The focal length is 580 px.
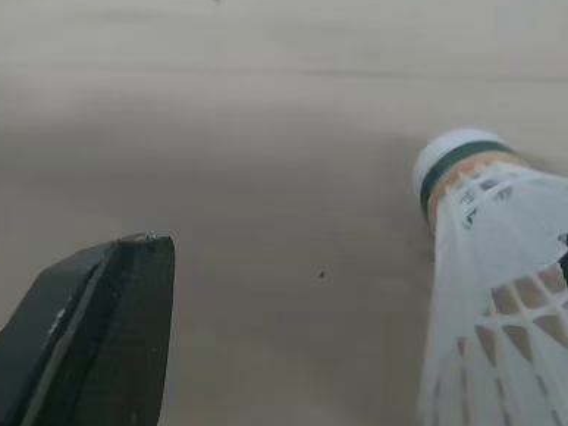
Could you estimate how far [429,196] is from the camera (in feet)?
0.505

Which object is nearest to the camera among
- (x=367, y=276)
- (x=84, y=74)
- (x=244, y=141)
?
(x=367, y=276)

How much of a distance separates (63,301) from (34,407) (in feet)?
0.050

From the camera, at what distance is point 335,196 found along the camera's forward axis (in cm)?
16.6

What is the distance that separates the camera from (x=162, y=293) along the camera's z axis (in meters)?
0.094

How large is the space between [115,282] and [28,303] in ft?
0.033

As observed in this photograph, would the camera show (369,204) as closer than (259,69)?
Yes

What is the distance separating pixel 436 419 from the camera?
117mm

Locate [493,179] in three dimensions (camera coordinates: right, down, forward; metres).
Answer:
(0.054, -0.008, 0.145)

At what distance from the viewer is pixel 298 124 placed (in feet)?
0.628

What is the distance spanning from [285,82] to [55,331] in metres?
0.158

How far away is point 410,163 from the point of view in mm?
166

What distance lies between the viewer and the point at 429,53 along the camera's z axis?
19.8 cm

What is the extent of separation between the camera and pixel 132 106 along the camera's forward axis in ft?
0.732

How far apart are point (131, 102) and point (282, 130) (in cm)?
6.9

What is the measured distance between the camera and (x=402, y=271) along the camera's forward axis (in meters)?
0.144

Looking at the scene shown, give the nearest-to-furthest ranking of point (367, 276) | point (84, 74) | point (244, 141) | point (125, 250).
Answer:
point (125, 250), point (367, 276), point (244, 141), point (84, 74)

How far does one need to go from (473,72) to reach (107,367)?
6.17 inches

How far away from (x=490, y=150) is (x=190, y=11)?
0.537ft

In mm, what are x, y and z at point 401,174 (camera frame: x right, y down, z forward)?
(34, -11, 165)

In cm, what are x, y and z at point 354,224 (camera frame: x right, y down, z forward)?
(1.9, 0.3, 15.7)
